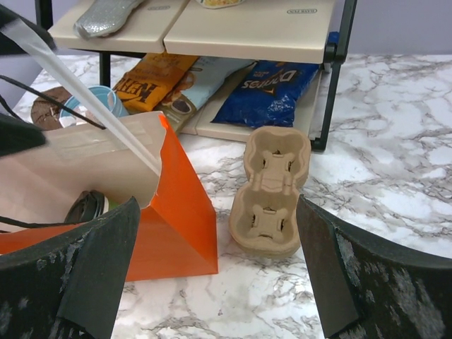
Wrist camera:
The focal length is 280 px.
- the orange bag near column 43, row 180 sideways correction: 0.243 metres to the left
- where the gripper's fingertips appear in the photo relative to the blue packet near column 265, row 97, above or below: below
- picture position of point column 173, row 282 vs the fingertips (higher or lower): lower
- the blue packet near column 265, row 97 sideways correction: 0.078 metres to the right
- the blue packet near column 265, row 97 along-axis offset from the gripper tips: 0.346 metres
